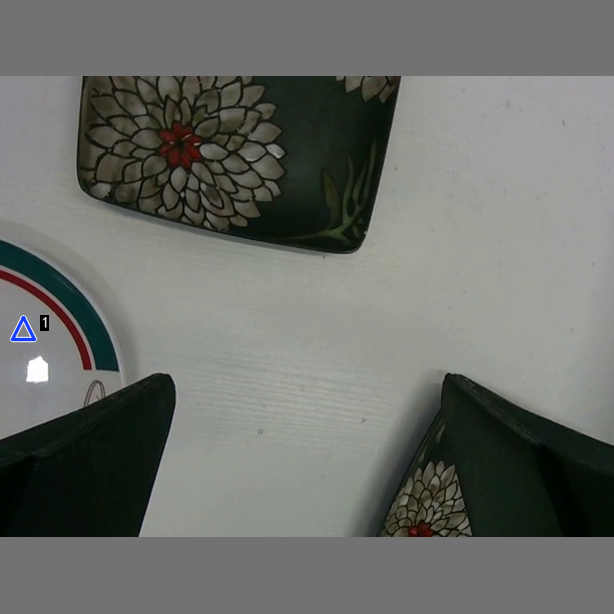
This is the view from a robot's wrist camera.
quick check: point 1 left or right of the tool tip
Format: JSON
{"result": "left"}
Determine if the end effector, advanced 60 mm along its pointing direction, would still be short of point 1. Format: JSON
{"result": true}
